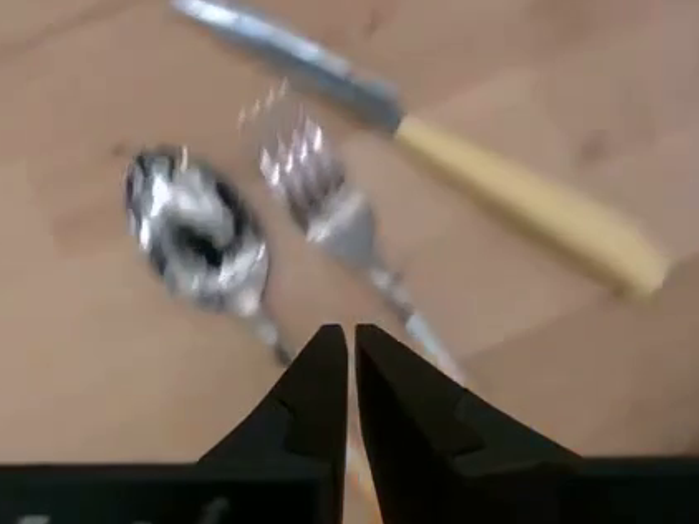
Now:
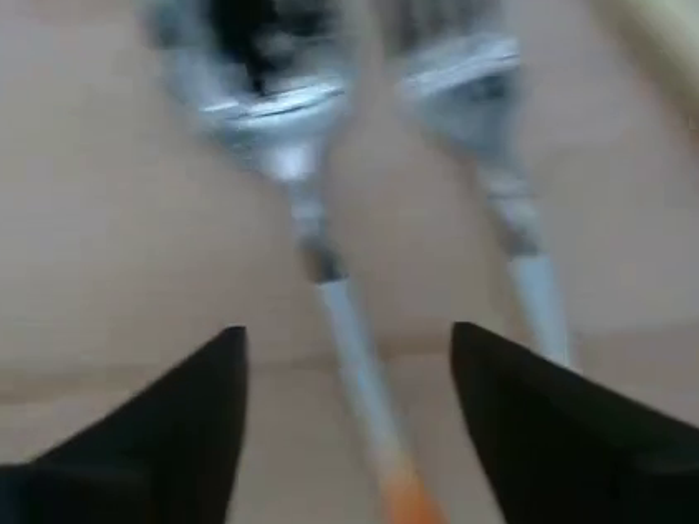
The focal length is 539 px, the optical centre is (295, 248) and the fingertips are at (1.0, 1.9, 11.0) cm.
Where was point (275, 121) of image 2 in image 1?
[231, 285]
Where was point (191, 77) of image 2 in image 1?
[175, 276]
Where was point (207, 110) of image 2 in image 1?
[189, 291]
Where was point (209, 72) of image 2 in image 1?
[184, 270]
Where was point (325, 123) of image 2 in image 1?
[260, 277]
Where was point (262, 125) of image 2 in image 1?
[223, 290]
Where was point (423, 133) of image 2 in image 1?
[325, 262]
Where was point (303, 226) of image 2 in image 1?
[266, 339]
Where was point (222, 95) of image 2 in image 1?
[196, 281]
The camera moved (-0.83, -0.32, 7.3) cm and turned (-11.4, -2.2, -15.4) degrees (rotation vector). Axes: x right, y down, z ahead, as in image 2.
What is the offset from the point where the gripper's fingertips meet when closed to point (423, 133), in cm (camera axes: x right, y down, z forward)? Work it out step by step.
Match in image 1: (325, 262)
Lens distortion: small
Without the rotation = (325, 262) rotated by (11.4, 2.2, 15.4) degrees = (356, 165)
Shift in x = 356 − 423 = -67 px
Pixels from centre = 356 − 295 = 61 px
Depth = (focal length × move right − pixels from centre × move ahead) ÷ shift = (539 × (-0.83) − 61 × 7.3) ÷ (-67) = (-447.37 − 445.3) ÷ (-67) = -892.67 ÷ (-67) = 13.3 cm
Right of the camera = (x − centre x) × depth ÷ focal length = (423 − 295) × 13.3 ÷ 539 = 3.2 cm
Down from the camera = (y − centre y) × depth ÷ focal length = (133 − 248) × 13.3 ÷ 539 = -2.8 cm
From the fingertips = (right, down, depth) − fingertips = (3.2, -2.8, 13.3) − (1.0, 1.9, 11.0) = (2.2, -4.7, 2.3) cm
Between the fingers? no
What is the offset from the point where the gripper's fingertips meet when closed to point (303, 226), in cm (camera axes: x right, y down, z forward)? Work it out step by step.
Match in image 1: (266, 339)
Lens distortion: small
Without the rotation = (266, 339) rotated by (11.4, 2.2, 15.4) degrees = (278, 224)
Shift in x = 278 − 303 = -25 px
Pixels from centre = 278 − 295 = -17 px
Depth = (focal length × move right − pixels from centre × move ahead) ÷ shift = (539 × (-0.83) − (-17) × 7.3) ÷ (-25) = (-447.37 − (-124.1)) ÷ (-25) = -323.27 ÷ (-25) = 12.9 cm
Right of the camera = (x − centre x) × depth ÷ focal length = (303 − 295) × 12.9 ÷ 539 = 0.2 cm
Down from the camera = (y − centre y) × depth ÷ focal length = (226 − 248) × 12.9 ÷ 539 = -0.5 cm
From the fingertips = (right, down, depth) − fingertips = (0.2, -0.5, 12.9) − (1.0, 1.9, 11.0) = (-0.8, -2.4, 1.9) cm
Between the fingers? no
